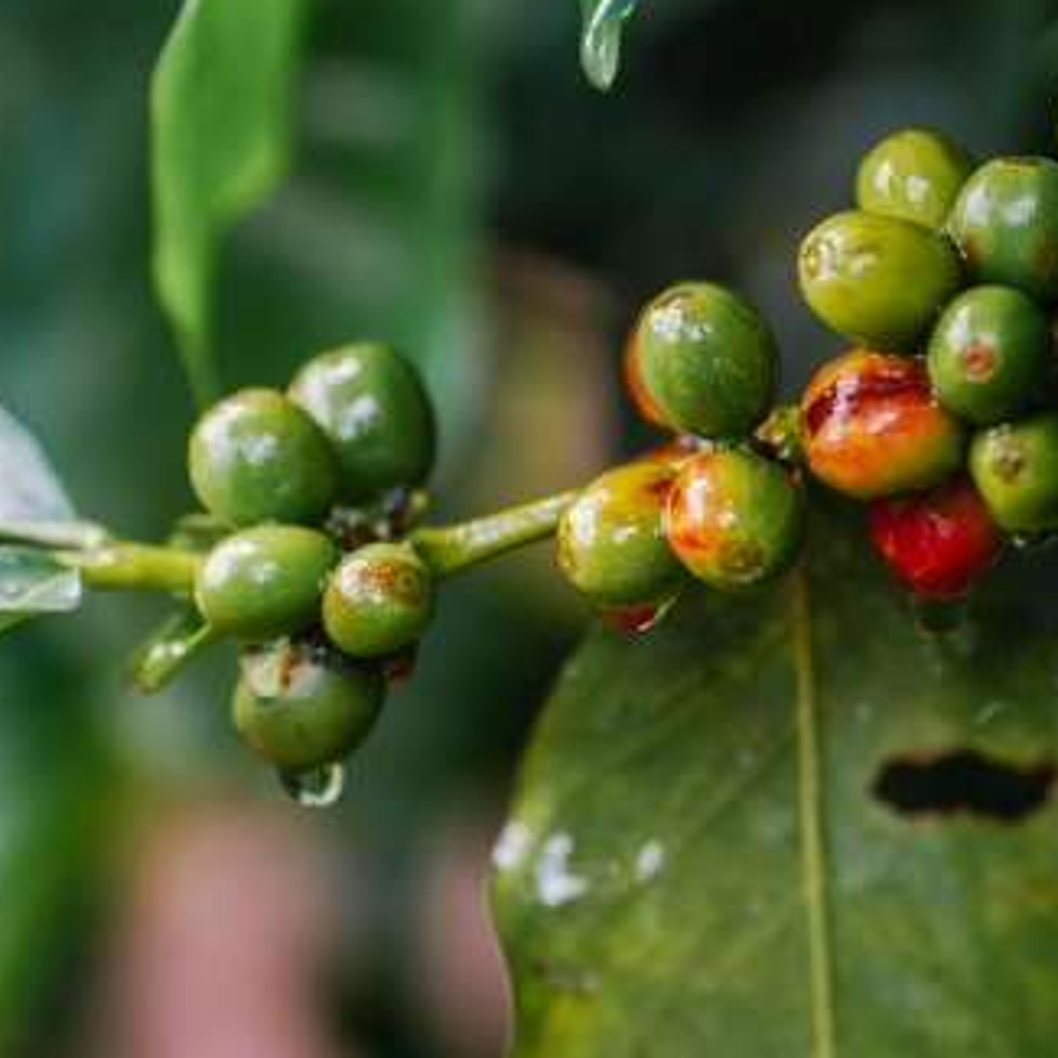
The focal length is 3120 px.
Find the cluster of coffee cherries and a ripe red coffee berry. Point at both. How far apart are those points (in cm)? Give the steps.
Cluster of coffee cherries: at (916, 349), depth ≈ 27.5 cm
Ripe red coffee berry: at (877, 428), depth ≈ 27.1 cm
Offset in the image plane ≈ 0.8 cm
Depth offset = 27.5 − 27.1 = 0.4 cm
Straight-line distance = √(offset in the image plane² + depth offset²) = √(0.8² + 0.4²) = 0.9 cm
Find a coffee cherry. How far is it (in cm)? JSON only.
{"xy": [877, 278], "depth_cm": 26.7}
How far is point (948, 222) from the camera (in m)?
0.276
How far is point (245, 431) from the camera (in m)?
0.291
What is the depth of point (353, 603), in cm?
27.8
